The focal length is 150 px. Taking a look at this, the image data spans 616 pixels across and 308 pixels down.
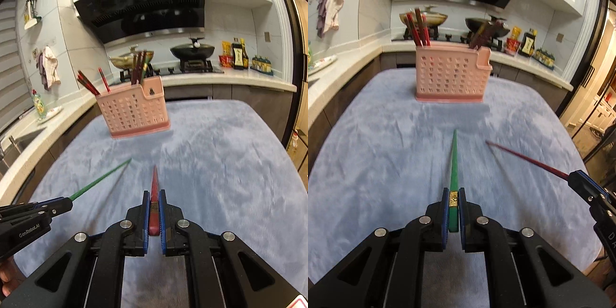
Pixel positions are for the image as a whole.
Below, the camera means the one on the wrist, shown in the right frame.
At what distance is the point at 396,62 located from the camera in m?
0.614

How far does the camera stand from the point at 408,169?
22.6 centimetres

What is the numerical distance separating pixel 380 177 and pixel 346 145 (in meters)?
0.117

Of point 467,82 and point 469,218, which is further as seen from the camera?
point 467,82

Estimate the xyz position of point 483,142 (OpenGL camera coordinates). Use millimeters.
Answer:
(43, 24, -292)

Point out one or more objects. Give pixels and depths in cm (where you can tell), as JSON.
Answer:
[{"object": "pink perforated utensil holder", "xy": [450, 75], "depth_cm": 30.0}, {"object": "pale counter", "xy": [308, 99]}, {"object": "blue-grey cloth", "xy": [370, 142], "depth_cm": 24.3}, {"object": "red chopstick", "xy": [524, 157]}, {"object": "green chopstick", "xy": [454, 161]}]

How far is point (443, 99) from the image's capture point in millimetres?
352

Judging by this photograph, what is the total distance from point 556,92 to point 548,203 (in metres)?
1.004

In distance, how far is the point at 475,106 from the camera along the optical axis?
0.364m

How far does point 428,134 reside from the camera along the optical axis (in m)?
0.280

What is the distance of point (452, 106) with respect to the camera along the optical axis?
0.349 meters

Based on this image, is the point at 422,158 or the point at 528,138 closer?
the point at 422,158

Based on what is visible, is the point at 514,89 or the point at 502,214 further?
the point at 514,89

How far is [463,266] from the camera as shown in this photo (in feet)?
0.502

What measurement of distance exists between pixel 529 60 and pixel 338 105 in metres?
1.211

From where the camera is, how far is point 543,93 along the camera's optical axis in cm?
87.0

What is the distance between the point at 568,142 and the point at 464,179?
36.6 cm

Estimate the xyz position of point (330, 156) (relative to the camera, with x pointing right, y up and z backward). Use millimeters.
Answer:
(-260, -5, -202)
